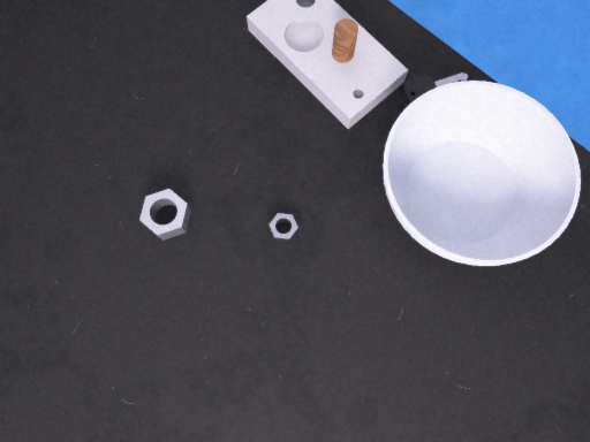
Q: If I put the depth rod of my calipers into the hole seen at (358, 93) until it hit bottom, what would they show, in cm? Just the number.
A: 1.2
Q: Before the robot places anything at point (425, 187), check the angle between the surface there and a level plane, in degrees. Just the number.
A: 0
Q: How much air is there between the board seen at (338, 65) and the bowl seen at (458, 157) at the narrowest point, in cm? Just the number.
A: 3.9
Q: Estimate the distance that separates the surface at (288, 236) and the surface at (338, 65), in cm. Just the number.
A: 14.5
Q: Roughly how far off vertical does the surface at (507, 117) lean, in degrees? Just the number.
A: 25
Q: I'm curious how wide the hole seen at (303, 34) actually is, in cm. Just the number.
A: 3.2
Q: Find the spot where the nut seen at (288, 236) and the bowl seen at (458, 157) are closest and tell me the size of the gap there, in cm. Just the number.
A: 7.1
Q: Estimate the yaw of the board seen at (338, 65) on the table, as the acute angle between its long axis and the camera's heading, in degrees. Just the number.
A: 41
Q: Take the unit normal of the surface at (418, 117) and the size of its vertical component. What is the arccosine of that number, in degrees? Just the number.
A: 69
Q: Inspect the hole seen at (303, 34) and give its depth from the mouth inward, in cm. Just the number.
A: 0.6
